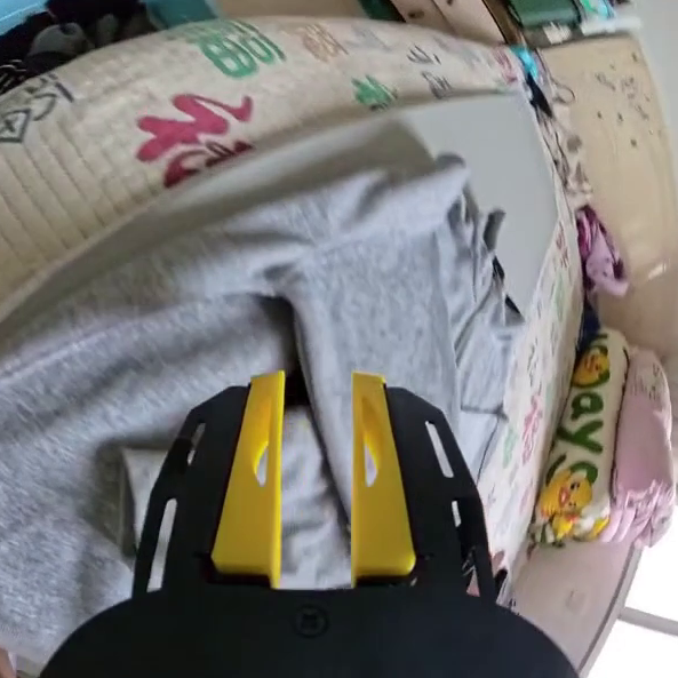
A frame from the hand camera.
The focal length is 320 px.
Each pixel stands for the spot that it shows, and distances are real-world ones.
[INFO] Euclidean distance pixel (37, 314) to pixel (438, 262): 368 millimeters
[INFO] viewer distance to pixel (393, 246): 305 millimeters
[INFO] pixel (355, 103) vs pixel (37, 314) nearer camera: pixel (37, 314)
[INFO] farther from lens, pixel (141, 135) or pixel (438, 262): pixel (438, 262)
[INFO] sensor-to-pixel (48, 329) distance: 134 millimeters
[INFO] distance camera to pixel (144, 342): 171 millimeters
